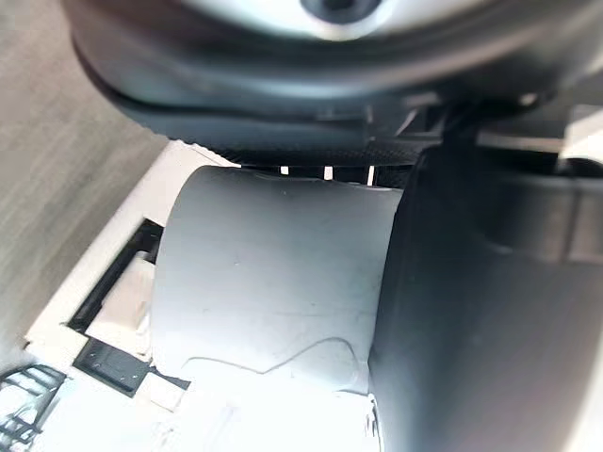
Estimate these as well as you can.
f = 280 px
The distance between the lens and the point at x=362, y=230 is 73mm.
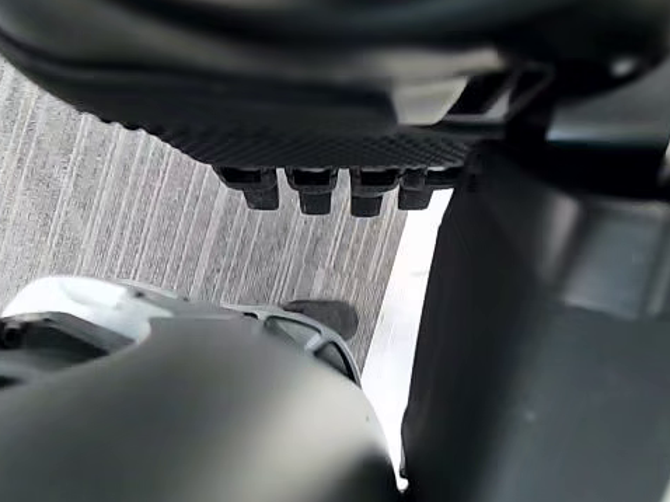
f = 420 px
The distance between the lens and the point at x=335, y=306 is 627mm.
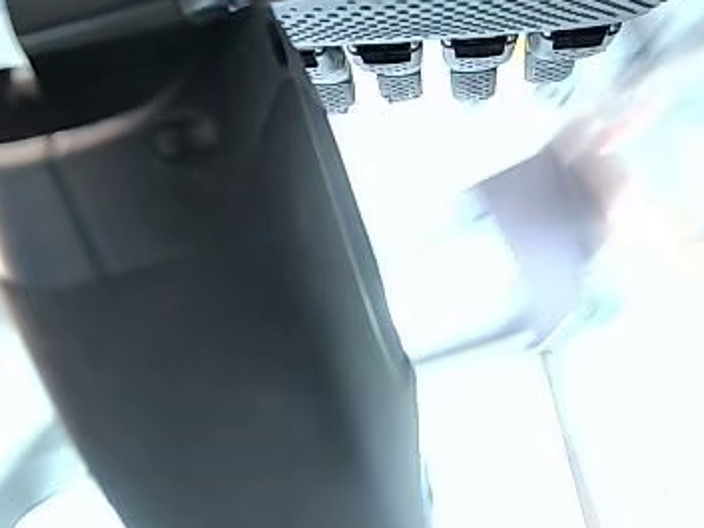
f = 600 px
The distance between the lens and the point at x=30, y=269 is 56mm.
